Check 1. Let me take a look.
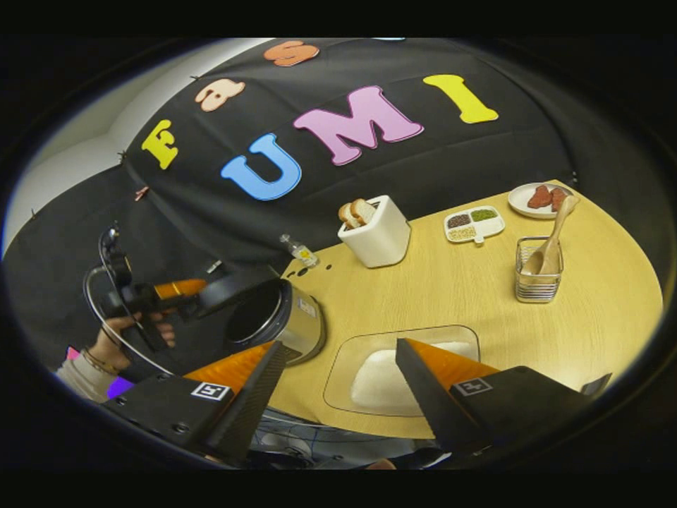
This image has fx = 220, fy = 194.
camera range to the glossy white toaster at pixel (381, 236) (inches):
19.9
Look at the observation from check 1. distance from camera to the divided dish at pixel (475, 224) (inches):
17.6
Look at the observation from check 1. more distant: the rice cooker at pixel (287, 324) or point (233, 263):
point (233, 263)
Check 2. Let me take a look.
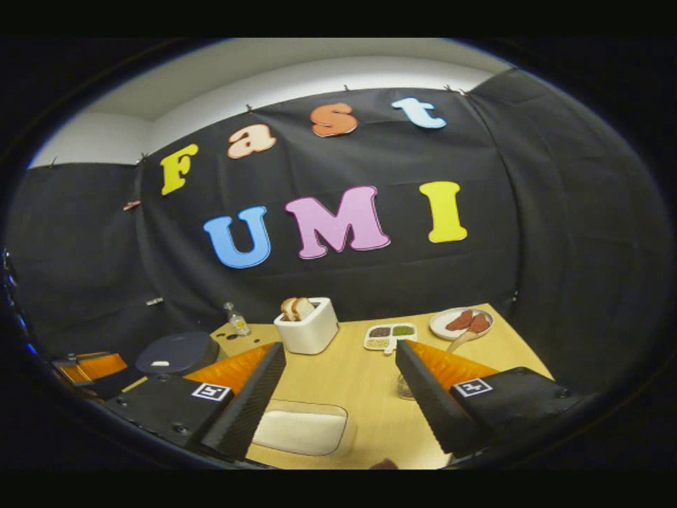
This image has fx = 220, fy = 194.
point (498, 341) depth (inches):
15.8
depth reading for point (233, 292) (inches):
35.8
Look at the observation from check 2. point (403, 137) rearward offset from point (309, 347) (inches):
4.5
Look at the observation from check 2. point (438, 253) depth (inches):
28.9
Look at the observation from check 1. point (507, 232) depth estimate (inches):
14.4
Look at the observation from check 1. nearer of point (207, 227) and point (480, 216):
point (480, 216)
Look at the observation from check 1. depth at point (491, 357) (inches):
8.4
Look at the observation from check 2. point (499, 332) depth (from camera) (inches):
17.0
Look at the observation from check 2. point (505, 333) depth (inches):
16.3
